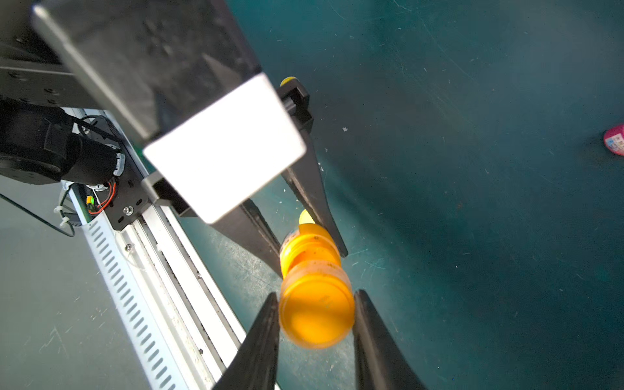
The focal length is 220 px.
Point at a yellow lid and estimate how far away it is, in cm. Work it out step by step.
Position in the image: (317, 304)
Edges: (279, 304), (354, 304)
Size in the image = 354 - 279 = 75 px
Actual size ≈ 3.0 cm
Distance = focal length · actual size / size in the image = 220 · 3.0 / 75 = 8.8 cm
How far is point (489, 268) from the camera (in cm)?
24.4
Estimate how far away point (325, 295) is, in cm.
8.6
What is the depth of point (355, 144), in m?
0.30
